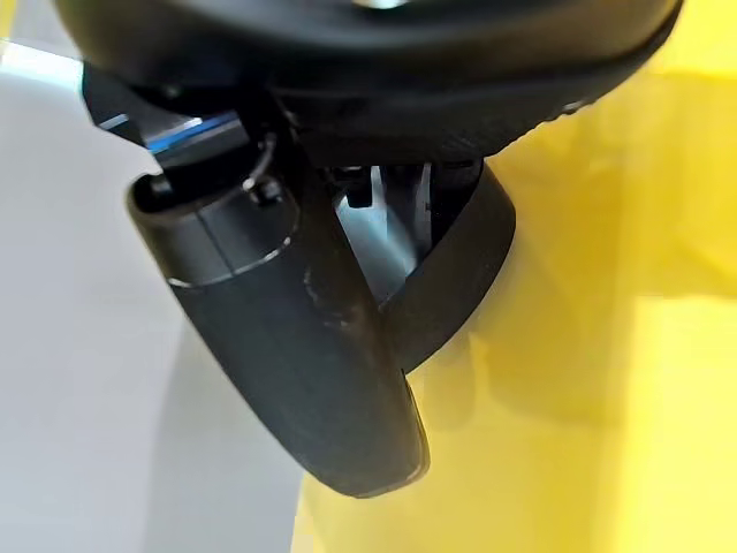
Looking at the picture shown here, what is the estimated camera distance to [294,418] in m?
0.065

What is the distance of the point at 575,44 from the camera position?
0.131 ft

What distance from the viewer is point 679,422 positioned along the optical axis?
8.9 centimetres

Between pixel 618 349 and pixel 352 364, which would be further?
pixel 618 349

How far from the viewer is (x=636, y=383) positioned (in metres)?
0.099

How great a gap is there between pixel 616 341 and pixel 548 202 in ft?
0.179

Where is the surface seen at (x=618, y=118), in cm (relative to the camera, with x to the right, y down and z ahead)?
(7.9, -5.3, 10.9)

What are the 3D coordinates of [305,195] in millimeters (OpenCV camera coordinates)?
(-10, -14, 53)

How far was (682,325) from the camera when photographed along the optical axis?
9.1 cm

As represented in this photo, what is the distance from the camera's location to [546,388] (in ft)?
0.410

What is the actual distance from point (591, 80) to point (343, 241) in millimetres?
42

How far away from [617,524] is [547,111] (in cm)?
11.7

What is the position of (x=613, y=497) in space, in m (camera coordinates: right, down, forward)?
(0.073, 0.062, 0.102)

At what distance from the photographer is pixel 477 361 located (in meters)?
0.156

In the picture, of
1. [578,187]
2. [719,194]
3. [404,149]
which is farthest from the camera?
[578,187]

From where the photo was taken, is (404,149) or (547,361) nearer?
(404,149)

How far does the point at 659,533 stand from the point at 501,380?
6.4 centimetres

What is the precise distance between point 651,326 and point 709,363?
0.015m

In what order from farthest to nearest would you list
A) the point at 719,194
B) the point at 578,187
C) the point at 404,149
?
the point at 578,187 → the point at 719,194 → the point at 404,149

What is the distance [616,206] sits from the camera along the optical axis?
0.108 m

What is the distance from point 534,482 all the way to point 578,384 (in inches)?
1.66

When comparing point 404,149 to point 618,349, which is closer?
point 404,149

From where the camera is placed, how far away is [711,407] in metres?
0.084
